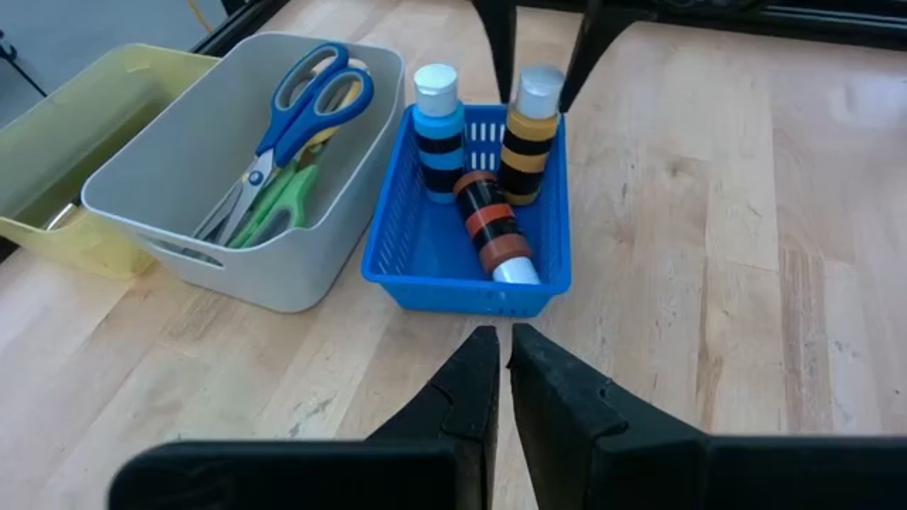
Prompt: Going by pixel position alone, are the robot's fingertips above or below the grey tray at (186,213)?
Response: below

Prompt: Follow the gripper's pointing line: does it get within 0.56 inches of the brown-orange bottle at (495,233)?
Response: no

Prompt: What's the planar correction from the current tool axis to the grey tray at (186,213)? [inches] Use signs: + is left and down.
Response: 8.2, 1.0

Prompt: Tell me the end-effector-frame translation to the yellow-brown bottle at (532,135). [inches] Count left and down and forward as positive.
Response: -1.4, -1.2, 7.9

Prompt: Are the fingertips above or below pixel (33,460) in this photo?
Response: above

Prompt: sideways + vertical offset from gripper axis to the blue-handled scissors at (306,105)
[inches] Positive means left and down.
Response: 4.7, -1.9

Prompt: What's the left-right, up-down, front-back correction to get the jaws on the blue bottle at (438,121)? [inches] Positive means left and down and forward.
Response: 0.9, -1.5, 8.0

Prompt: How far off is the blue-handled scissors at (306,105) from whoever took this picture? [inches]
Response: 12.8

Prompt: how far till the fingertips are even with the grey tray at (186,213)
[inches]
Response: 9.0

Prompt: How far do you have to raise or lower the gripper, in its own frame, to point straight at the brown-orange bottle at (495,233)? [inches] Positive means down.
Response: 1.1

